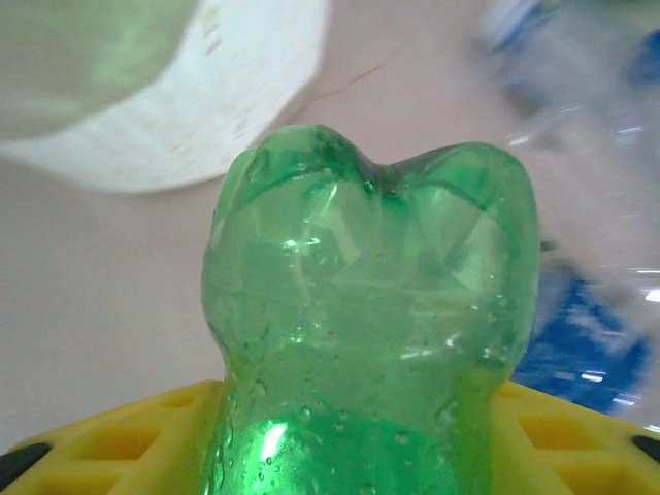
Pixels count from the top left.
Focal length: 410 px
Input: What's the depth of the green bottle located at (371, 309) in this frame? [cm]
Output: 7.2cm
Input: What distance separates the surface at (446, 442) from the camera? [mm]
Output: 67mm
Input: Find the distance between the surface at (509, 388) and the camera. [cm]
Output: 8.2cm
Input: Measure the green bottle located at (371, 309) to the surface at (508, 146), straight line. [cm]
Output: 21.1cm
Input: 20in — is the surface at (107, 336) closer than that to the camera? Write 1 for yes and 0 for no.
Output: 1
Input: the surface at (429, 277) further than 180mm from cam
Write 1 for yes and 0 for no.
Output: 0
